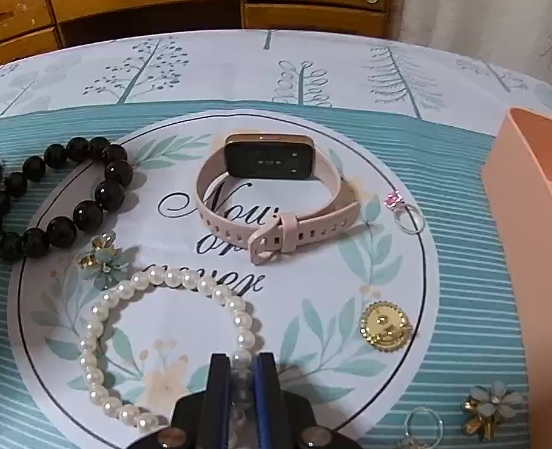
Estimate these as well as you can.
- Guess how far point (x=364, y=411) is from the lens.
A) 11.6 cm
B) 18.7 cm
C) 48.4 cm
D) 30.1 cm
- A) 11.6 cm
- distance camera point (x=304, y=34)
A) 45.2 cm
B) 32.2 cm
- B) 32.2 cm
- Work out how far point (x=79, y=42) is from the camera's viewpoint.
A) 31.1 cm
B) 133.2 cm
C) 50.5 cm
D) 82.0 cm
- D) 82.0 cm
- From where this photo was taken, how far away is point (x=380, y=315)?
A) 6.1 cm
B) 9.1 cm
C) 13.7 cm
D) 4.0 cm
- C) 13.7 cm
